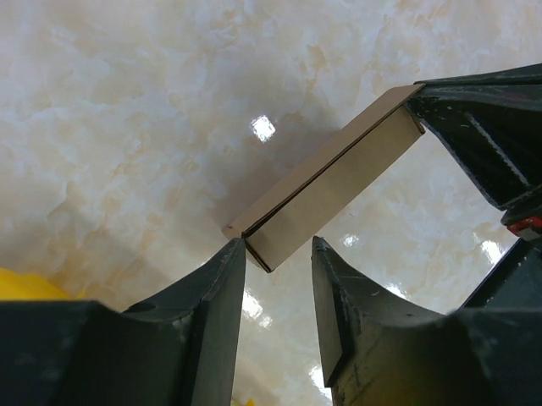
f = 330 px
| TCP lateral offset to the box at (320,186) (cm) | right 2.4 |
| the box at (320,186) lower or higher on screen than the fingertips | higher |
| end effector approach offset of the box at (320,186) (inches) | 1.7 |
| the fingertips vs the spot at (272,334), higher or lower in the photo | higher |
